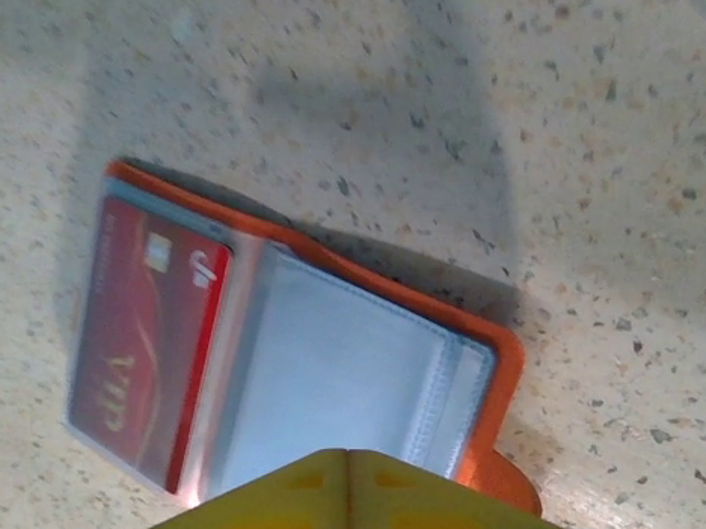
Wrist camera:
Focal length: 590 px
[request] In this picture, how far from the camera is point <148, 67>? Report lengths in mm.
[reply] around 184 millimetres
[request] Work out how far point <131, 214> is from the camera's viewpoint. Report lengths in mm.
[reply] around 183 millimetres
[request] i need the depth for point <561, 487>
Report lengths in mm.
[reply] around 146 millimetres
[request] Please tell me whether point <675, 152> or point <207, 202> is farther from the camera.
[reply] point <207, 202>
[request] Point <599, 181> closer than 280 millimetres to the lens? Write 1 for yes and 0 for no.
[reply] 1
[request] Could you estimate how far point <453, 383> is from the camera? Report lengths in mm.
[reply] around 139 millimetres
